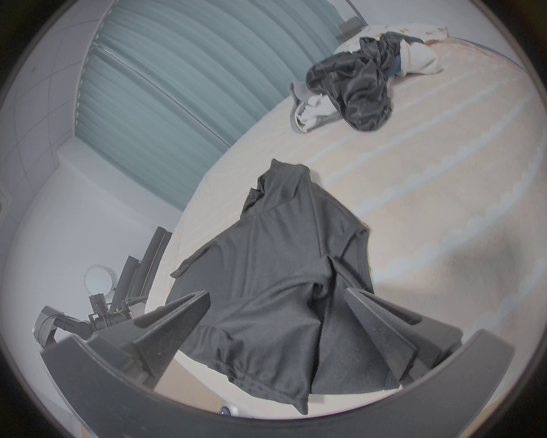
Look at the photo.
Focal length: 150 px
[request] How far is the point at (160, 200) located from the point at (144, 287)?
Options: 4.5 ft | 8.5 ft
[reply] 4.5 ft
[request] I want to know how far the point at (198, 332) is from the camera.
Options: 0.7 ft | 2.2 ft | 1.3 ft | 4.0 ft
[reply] 0.7 ft
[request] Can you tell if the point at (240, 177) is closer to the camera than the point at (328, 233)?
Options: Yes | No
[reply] No
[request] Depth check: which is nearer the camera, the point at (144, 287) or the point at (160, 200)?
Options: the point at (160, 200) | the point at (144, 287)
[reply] the point at (144, 287)
